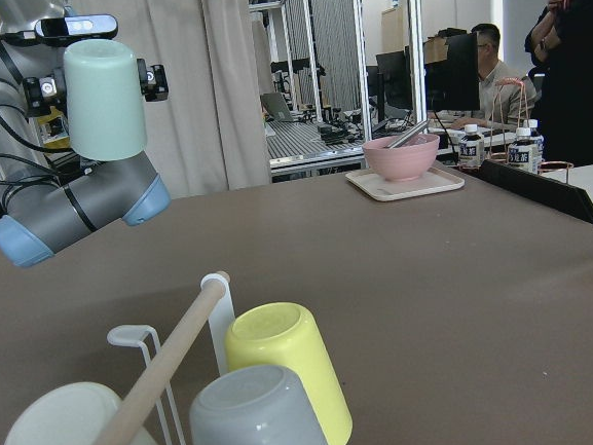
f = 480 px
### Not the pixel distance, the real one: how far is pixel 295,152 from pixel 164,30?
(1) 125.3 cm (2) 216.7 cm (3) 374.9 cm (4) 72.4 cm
(4) 72.4 cm

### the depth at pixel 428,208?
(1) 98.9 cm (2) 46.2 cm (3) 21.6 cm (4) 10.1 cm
(1) 98.9 cm

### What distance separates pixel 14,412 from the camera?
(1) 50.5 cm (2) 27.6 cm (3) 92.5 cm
(1) 50.5 cm

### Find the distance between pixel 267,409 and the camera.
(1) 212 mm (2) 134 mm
(1) 212 mm

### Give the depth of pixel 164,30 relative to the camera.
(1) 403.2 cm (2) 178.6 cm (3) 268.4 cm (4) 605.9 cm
(2) 178.6 cm

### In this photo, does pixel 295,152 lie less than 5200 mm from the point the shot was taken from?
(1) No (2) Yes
(2) Yes

